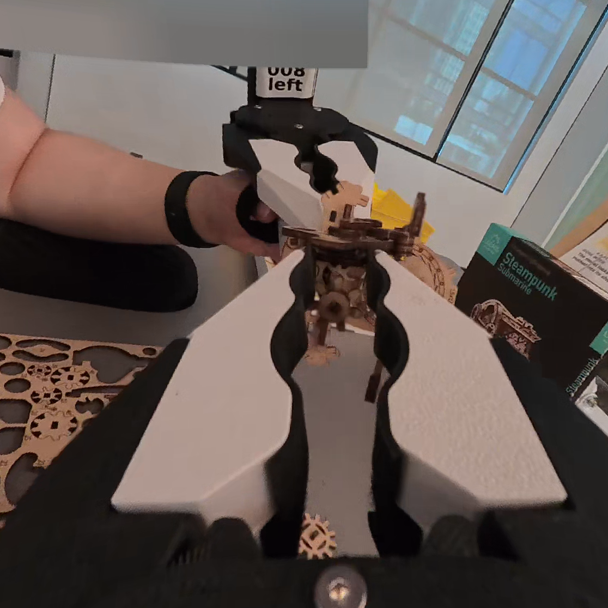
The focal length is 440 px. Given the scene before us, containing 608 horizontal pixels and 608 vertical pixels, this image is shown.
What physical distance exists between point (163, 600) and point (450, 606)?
32 mm

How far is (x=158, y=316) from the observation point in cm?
41.0

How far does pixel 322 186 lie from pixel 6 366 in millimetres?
237

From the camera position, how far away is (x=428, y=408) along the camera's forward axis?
7.7 centimetres

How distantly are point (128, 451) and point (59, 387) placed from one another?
0.264 m

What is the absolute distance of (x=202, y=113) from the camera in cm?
276.4

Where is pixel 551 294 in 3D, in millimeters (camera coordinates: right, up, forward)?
(245, 10, 408)

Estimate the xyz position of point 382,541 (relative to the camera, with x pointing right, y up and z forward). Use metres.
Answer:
(0.053, -0.153, 0.286)

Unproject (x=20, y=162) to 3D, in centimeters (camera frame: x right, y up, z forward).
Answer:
(-23.3, 12.0, 38.8)

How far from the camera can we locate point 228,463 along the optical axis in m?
0.072

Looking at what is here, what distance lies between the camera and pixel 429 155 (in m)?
3.181

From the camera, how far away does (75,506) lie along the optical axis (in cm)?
6.8

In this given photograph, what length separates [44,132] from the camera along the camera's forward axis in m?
0.407

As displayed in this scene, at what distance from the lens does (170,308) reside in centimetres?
42.1

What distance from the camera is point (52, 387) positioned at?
0.304m
